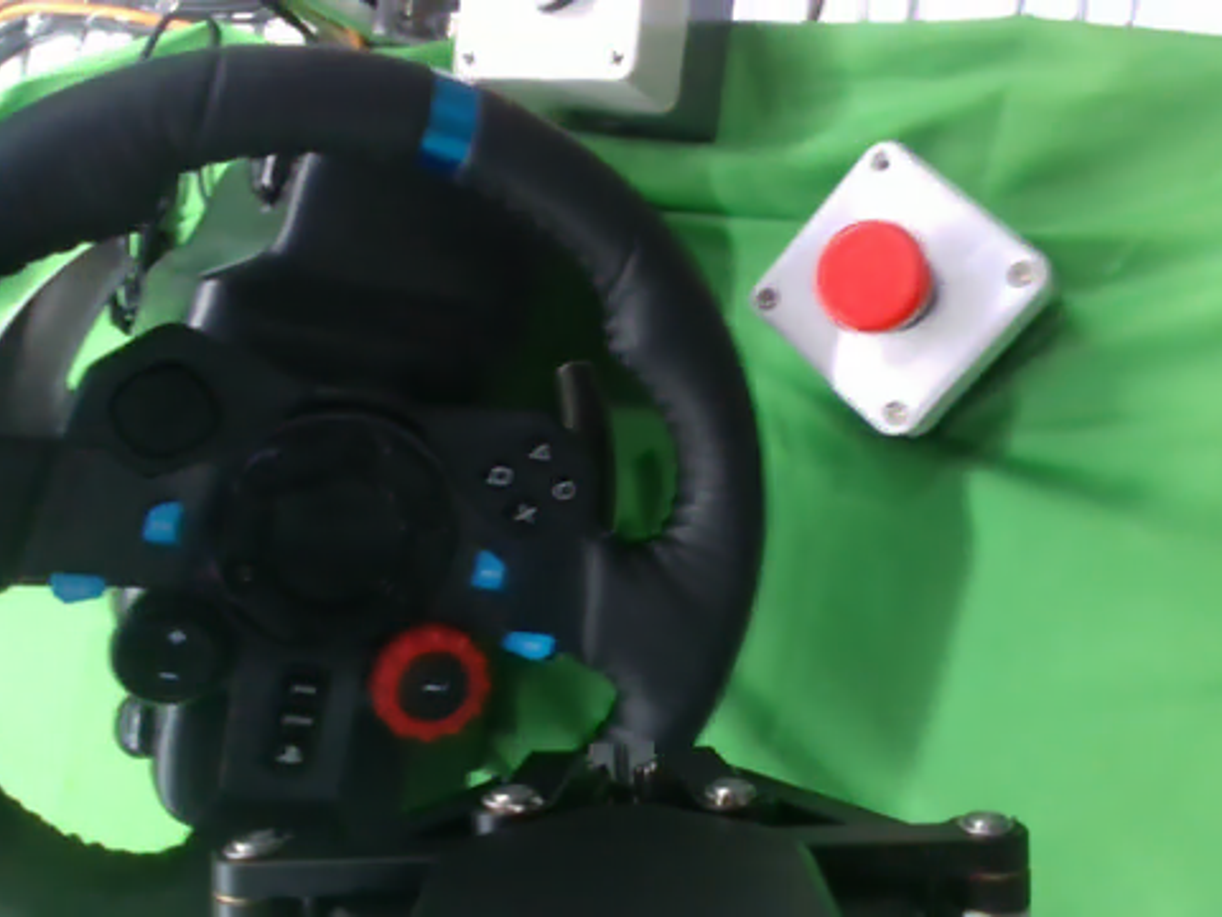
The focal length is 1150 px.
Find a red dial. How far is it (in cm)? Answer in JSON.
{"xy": [434, 673], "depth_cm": 35.0}
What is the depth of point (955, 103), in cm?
42.2
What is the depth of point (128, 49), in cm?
58.1
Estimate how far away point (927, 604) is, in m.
0.426
